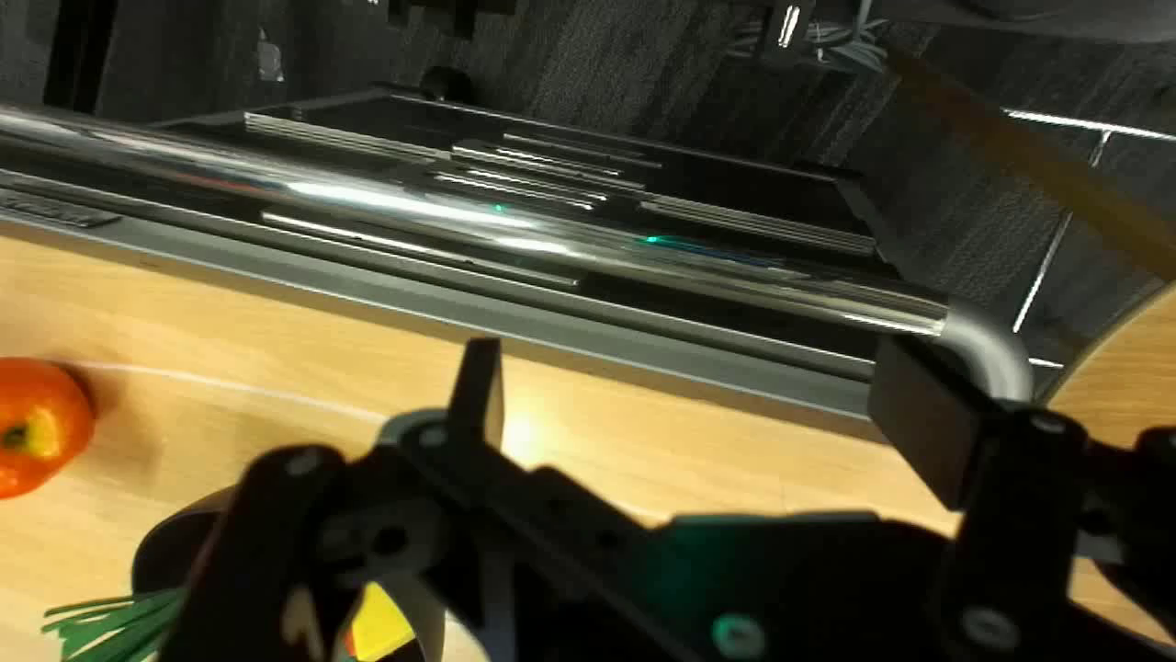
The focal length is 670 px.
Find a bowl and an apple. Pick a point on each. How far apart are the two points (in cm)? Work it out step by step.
Bowl: pixel (171, 548), depth ~ 35.9 cm
Apple: pixel (41, 431), depth ~ 35.4 cm
Offset in the image plane ~ 9.0 cm
Depth offset = 35.9 - 35.4 = 0.5 cm
Straight-line distance = sqrt(offset in the image plane**2 + depth offset**2) = sqrt(9.0**2 + 0.5**2) = 9.0 cm
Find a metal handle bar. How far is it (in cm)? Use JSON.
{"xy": [550, 235], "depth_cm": 31.9}
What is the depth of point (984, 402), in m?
0.13
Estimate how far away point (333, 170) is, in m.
0.34
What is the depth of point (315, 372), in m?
0.36
